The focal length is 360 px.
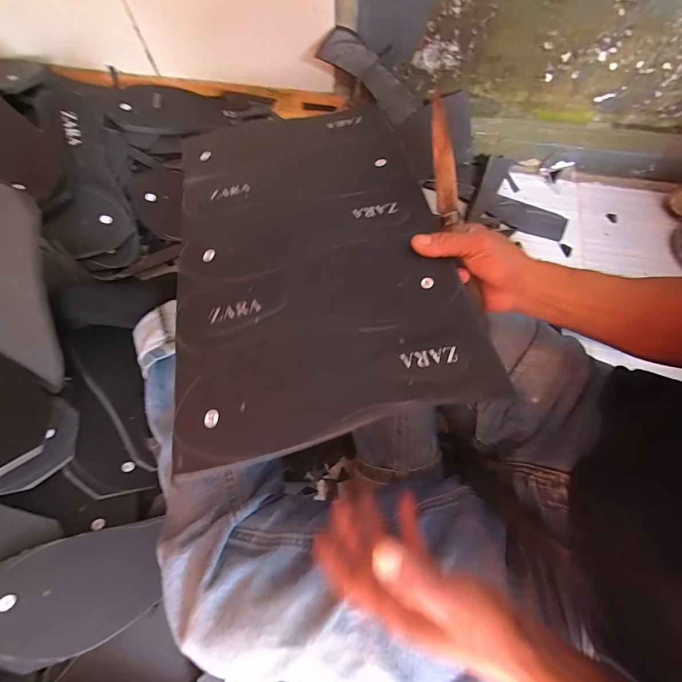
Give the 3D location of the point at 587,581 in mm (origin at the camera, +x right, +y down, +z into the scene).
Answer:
(207, 202, 304)

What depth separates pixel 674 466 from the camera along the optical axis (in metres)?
0.33

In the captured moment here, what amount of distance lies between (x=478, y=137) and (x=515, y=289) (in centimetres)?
43.3

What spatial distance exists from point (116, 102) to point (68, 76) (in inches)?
5.63

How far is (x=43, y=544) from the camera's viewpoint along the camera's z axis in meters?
0.35

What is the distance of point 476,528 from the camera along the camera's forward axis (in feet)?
1.19

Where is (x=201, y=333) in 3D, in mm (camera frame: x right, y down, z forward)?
(-122, -6, 315)

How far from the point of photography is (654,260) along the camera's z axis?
61.9cm

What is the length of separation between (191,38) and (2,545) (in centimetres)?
69.4

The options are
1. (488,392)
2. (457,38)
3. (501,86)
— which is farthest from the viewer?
(501,86)

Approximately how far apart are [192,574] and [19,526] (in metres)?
0.20

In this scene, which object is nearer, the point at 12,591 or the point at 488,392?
the point at 488,392

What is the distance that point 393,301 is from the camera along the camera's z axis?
1.058ft

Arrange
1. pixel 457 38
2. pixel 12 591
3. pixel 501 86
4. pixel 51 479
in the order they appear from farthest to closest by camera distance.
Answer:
1. pixel 501 86
2. pixel 457 38
3. pixel 51 479
4. pixel 12 591

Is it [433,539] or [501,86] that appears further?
[501,86]

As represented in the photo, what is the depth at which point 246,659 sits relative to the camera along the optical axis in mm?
260

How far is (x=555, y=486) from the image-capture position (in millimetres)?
339

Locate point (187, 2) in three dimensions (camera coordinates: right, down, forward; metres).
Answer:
(-0.214, -0.473, 0.506)

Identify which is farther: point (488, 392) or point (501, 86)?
point (501, 86)

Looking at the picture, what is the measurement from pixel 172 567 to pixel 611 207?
826mm

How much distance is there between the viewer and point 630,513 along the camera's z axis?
1.022ft

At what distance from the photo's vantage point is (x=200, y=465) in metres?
0.26

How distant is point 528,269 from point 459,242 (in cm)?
6.6
